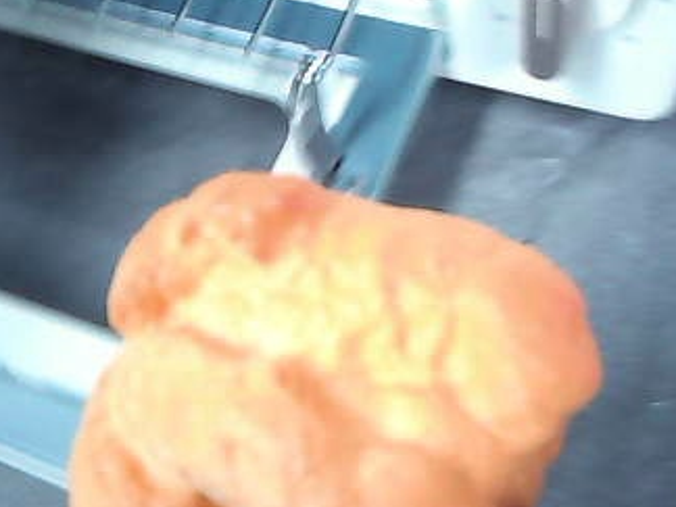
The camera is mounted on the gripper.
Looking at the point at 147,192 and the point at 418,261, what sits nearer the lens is the point at 418,261.
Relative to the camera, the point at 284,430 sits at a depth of 8 cm.
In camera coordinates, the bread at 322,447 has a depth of 8 cm.
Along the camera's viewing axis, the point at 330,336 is 9 cm out.
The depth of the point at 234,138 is 33 cm.
